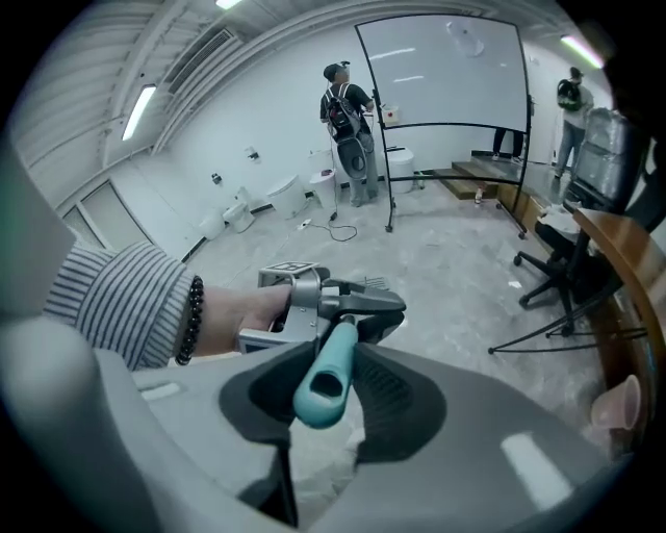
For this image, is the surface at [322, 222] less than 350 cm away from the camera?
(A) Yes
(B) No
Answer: (A)
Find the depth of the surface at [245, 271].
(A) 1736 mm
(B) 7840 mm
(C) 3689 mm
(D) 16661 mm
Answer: (A)
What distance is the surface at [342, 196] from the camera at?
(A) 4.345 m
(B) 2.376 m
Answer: (B)
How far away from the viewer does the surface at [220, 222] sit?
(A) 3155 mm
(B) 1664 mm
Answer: (A)
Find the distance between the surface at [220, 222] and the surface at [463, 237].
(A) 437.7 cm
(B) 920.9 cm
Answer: (A)
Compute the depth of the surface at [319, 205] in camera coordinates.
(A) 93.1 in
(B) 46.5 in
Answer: (A)
